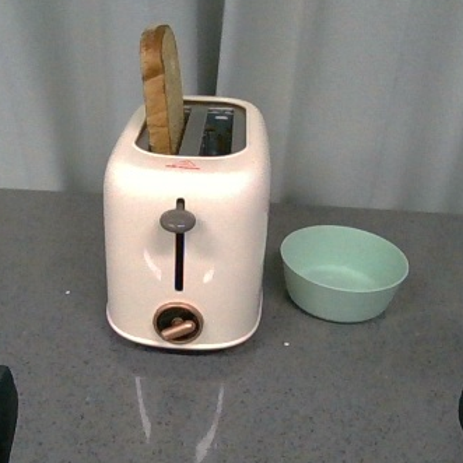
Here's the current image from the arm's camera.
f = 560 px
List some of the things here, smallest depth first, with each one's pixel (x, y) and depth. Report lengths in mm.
cream toaster: [186, 231], 373 mm
bread slice: [162, 91], 419 mm
mint green bowl: [336, 273], 574 mm

